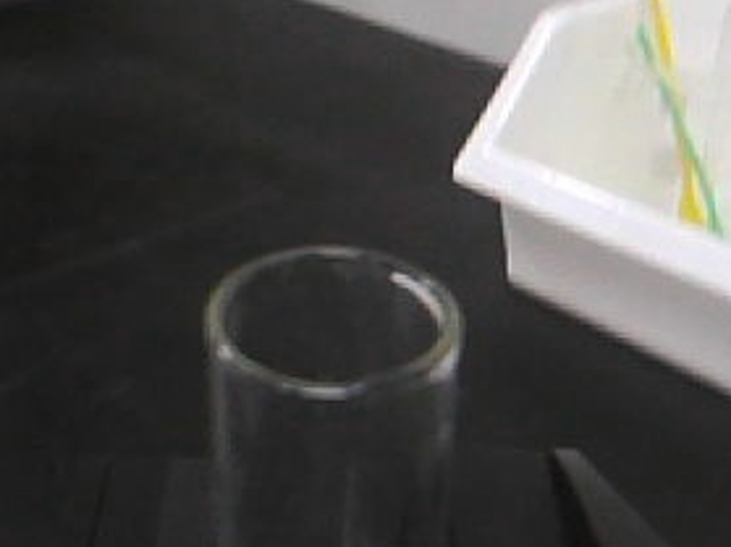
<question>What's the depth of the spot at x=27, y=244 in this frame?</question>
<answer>23.1 in</answer>
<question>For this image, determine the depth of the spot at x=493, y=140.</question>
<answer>20.3 in</answer>
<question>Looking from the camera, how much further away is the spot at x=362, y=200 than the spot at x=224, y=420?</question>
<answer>21.1 in</answer>
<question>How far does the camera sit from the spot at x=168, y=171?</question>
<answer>26.1 in</answer>
